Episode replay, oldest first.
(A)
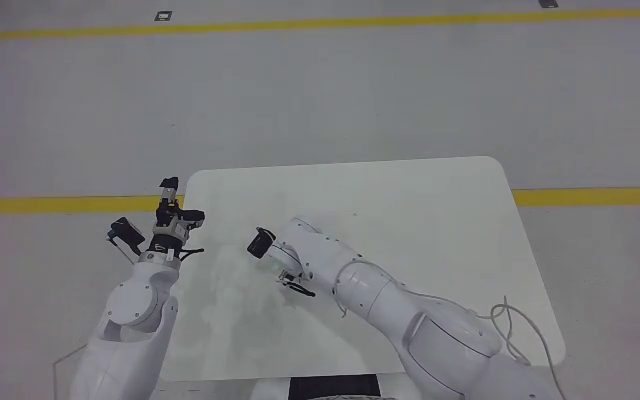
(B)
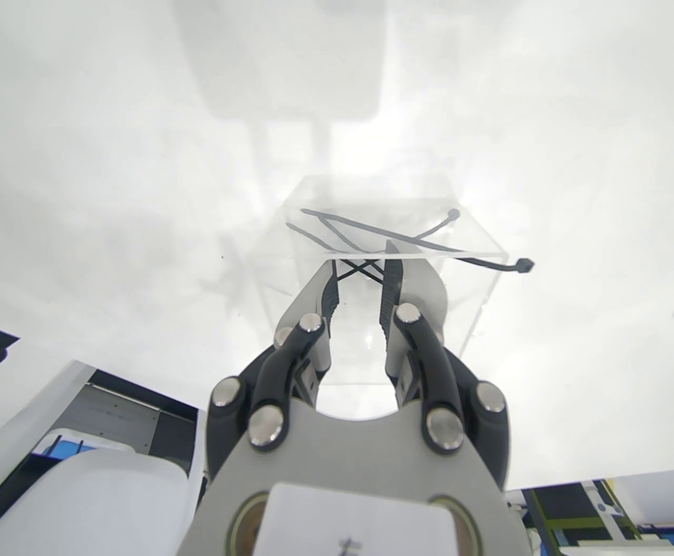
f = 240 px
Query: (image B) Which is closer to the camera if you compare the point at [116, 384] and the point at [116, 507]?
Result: the point at [116, 507]
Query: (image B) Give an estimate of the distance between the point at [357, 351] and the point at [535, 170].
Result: 0.162 m
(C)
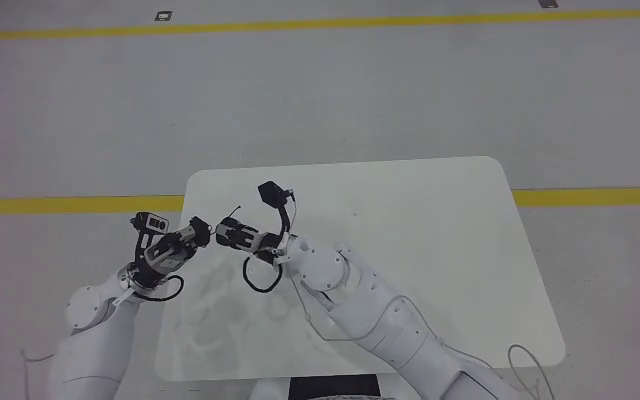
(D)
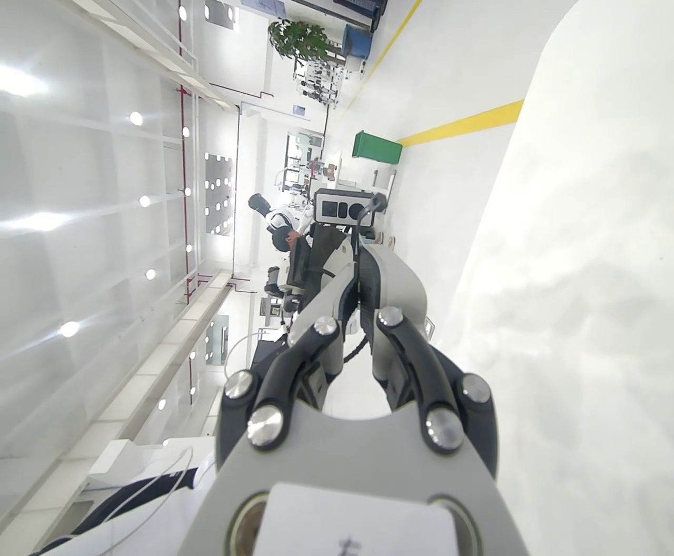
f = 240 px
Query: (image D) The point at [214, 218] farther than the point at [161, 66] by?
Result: 2.082 m
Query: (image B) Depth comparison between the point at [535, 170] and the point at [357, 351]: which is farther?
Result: the point at [357, 351]
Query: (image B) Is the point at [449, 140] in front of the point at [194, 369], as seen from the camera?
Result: yes
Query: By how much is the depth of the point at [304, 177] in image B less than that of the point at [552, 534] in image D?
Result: 0.114 m
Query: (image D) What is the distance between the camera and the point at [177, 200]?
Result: 6.195 m
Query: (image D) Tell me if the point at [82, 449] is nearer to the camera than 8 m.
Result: yes
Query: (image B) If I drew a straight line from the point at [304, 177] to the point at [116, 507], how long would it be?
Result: 0.379 m
